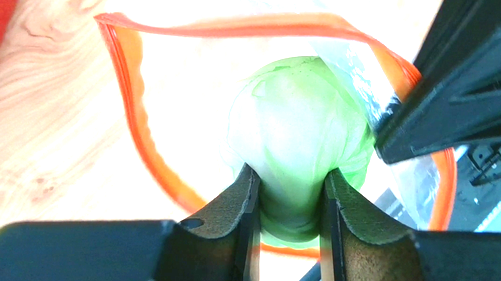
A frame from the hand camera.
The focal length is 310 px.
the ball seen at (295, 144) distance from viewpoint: 4.5 inches
